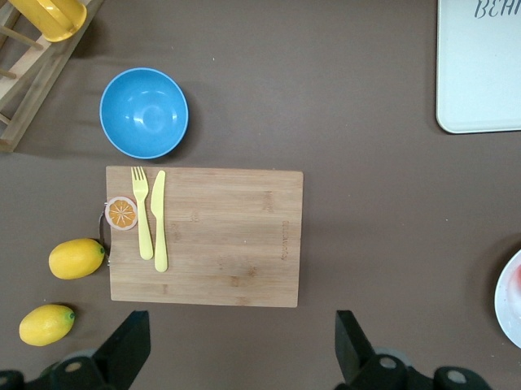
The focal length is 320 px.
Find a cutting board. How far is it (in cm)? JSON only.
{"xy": [234, 219], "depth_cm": 53.0}
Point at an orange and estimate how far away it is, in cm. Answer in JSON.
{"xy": [120, 210], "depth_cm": 52.9}
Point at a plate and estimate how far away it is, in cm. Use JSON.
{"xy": [507, 301], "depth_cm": 54.1}
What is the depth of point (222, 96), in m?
0.52
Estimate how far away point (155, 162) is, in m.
0.53
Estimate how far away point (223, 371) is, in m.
0.58
